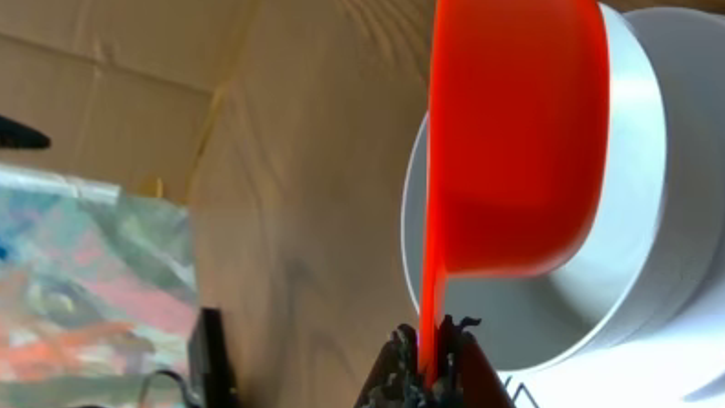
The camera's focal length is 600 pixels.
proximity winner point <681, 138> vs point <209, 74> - point <681, 138>
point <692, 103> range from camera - 6.6 in
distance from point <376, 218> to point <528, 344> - 9.9 in
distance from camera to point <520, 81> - 3.7 in
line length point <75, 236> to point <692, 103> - 42.3 in
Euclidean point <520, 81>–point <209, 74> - 36.7 in
